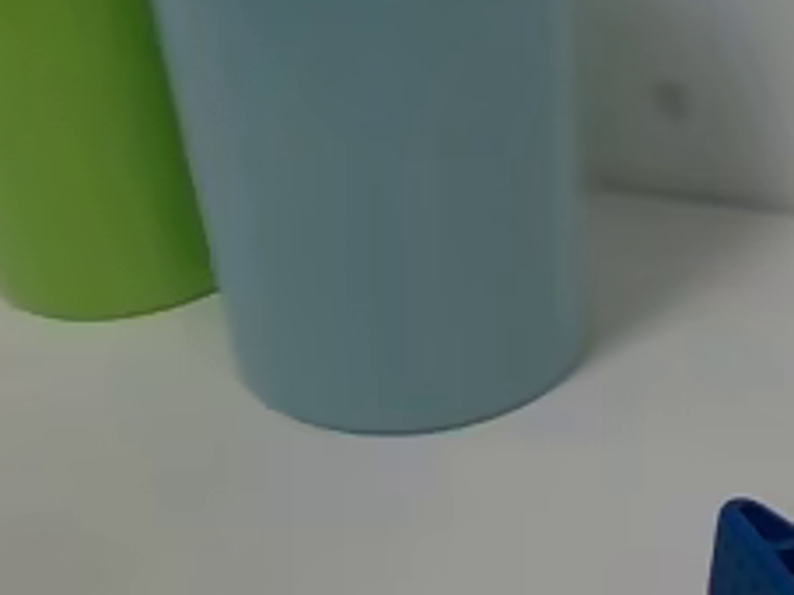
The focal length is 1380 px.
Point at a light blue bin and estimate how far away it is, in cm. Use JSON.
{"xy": [365, 29], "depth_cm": 44.3}
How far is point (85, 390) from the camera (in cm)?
57.9
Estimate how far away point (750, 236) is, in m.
0.595
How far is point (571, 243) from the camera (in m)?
0.514
